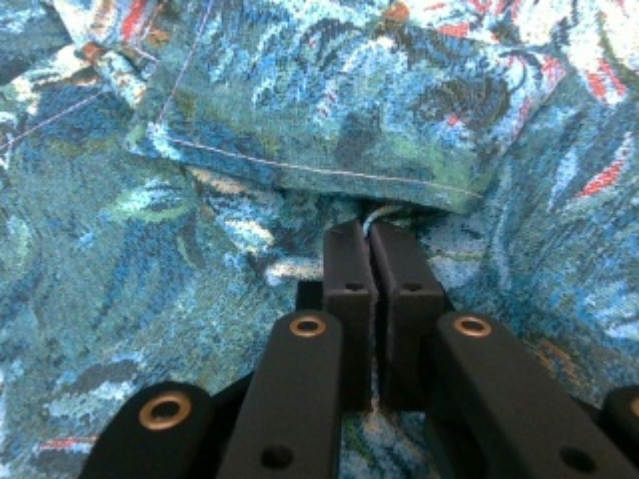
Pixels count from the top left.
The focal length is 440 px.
measured depth of point x=98, y=128: 5.5 inches
more remote of point x=230, y=370 and point x=196, y=138: Point x=196, y=138
estimated 3D distance, point x=448, y=198 to point x=490, y=342: 1.7 inches
measured depth of point x=356, y=104: 5.0 inches
